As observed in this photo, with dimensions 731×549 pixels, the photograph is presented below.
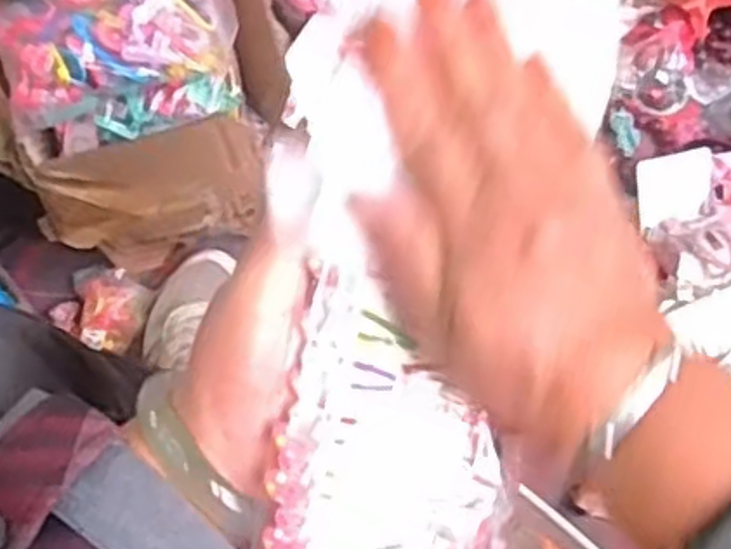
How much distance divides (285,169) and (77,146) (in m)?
0.37

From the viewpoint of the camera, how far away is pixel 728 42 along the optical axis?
2.966 feet

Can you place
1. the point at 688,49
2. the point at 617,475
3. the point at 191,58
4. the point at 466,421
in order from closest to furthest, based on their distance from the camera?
the point at 617,475 → the point at 466,421 → the point at 191,58 → the point at 688,49

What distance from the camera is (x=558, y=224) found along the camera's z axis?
0.31 metres

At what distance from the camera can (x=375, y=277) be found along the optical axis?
32.5 cm

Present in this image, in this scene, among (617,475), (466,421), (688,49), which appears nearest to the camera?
(617,475)

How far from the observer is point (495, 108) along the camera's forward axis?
0.32 metres

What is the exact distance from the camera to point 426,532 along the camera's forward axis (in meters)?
0.33

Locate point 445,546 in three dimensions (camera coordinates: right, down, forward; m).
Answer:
(0.028, 0.095, 0.334)

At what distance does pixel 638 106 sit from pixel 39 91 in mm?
552

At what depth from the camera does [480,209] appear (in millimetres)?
309

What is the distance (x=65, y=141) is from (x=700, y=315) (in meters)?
0.50

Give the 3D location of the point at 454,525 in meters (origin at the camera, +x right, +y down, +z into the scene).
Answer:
(0.031, 0.088, 0.335)

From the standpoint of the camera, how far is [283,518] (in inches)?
12.63

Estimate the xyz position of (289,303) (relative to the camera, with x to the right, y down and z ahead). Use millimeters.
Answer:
(-25, 9, 318)

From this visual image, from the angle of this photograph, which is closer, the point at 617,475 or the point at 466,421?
the point at 617,475

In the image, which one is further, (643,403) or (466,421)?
(466,421)

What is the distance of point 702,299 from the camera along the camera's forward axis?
2.548 feet

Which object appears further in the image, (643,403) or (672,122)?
(672,122)

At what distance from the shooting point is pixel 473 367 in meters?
0.30

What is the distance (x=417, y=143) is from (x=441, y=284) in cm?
4.6

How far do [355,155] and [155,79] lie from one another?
34.8 cm

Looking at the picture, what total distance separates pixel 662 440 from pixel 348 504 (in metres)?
0.10
